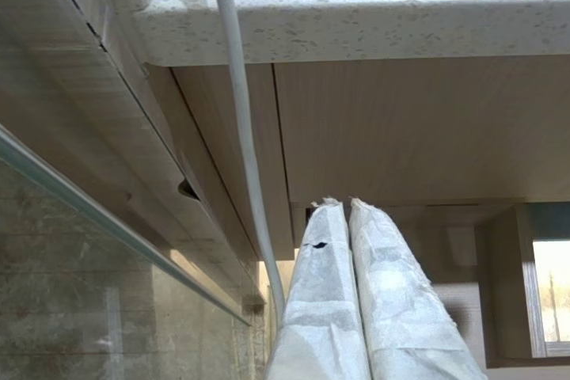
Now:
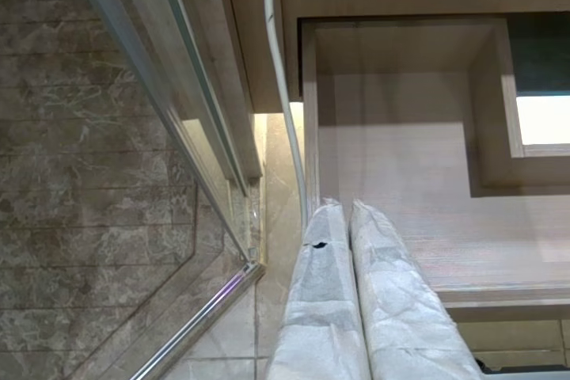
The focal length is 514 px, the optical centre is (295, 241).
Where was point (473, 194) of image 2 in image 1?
[489, 363]
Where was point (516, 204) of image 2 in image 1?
[533, 373]
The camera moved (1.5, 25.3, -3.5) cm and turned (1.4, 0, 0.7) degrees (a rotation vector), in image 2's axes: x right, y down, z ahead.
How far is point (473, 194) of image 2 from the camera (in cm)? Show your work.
Same point in image 1: (489, 363)
Lens distortion: small
With the camera's turn undone = (489, 363) rotated by (-1.4, 0, -0.7) degrees = (492, 374)
Shift in y = 374 − 194 = 180 px
Pixels from centre = 374 − 241 = 133 px
Depth = (focal length × move down − pixels from centre × move ahead) ÷ shift = (514 × 25.3 − 133 × (-3.5)) ÷ 180 = (13004.2 − (-465.5)) ÷ 180 = 13469.7 ÷ 180 = 74.8 cm
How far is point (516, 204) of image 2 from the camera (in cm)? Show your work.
Same point in image 1: (533, 373)
Lens distortion: small
With the camera's turn undone = (533, 373) rotated by (-1.4, 0, -0.7) degrees = (536, 384)
Shift in y = 384 − 204 = 180 px
Pixels from centre = 384 − 241 = 143 px
Depth = (focal length × move down − pixels from centre × move ahead) ÷ shift = (514 × 25.3 − 143 × (-3.5)) ÷ 180 = (13004.2 − (-500.5)) ÷ 180 = 13504.7 ÷ 180 = 75.0 cm
